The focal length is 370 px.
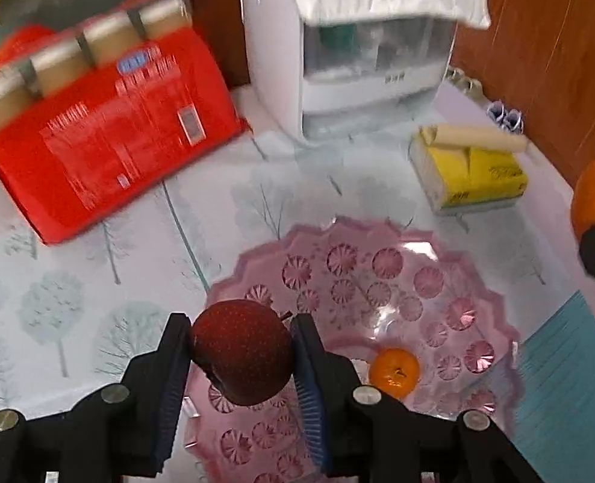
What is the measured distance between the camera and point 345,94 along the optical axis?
386 millimetres

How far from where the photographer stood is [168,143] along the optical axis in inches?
15.28

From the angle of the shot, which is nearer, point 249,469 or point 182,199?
point 249,469

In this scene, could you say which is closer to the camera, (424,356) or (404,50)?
(424,356)

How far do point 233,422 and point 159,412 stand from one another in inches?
8.31

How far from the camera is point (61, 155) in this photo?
309 mm

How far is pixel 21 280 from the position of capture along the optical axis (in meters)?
0.34

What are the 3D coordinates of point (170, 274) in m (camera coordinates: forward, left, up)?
(0.366, 0.131, -0.035)

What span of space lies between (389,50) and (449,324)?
304 millimetres

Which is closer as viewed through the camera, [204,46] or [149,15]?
[149,15]

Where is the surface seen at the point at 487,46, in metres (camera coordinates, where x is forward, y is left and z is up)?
(1.658, -1.106, 1.049)

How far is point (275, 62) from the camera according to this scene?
37.9 centimetres

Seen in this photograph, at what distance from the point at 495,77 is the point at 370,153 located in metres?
1.81

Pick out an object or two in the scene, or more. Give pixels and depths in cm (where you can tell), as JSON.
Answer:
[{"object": "cloth", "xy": [362, 17], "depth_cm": 29.2}, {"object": "pink glass bowl", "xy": [382, 281]}, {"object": "dark red fruit", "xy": [242, 352], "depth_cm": 10.2}, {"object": "yellow tissue pack", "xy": [470, 171], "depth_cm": 38.8}, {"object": "small tangerine", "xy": [394, 371], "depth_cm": 28.6}]

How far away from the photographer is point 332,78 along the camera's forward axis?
36.8 centimetres

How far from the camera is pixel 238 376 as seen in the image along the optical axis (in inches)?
3.98

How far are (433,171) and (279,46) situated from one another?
0.22 m

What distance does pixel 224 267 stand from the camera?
0.37m
